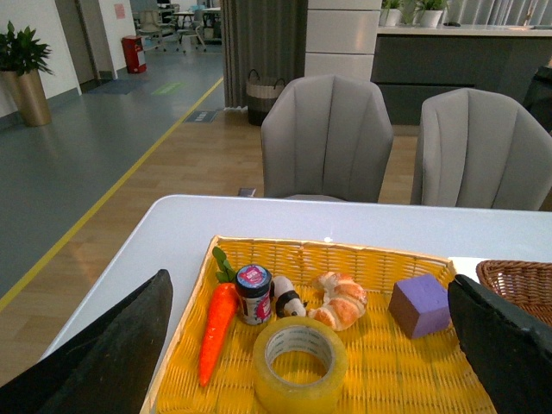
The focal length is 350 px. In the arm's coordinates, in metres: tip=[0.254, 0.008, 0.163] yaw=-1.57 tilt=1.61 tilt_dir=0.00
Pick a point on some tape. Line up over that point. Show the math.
Tape: at (300, 364)
Going straight down, the gripper lands: below the picture
Error right in the picture ≈ 0.034 m
Error up in the picture ≈ 0.224 m
Picture right, in the arm's axes = (cos(yaw), sin(yaw)) = (cos(-1.57), sin(-1.57)) = (0.001, -1.000)
Picture up, in the arm's axes = (-sin(yaw), cos(yaw)) = (1.000, 0.001)
Move = error right · picture right + error up · picture up = 0.034 · (0.001, -1.000) + 0.224 · (1.000, 0.001) = (0.224, -0.034) m
Target = tip + move = (0.254, 0.008) + (0.224, -0.034) = (0.478, -0.026) m
Distance to move = √(0.224² + (-0.034)²) = 0.227 m
Lined up before moving (within 0.02 m)? 0.227 ≥ 0.02, so no
